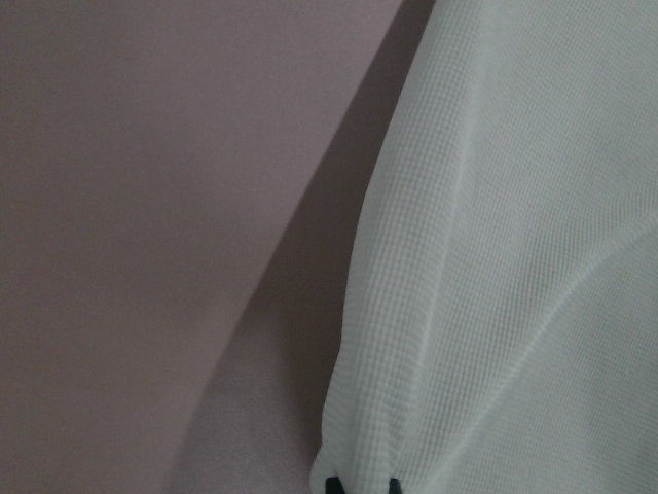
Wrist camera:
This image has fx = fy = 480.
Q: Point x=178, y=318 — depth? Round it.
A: 18cm.
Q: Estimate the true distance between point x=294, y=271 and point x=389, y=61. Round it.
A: 9cm.
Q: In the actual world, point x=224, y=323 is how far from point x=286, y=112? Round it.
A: 8cm.
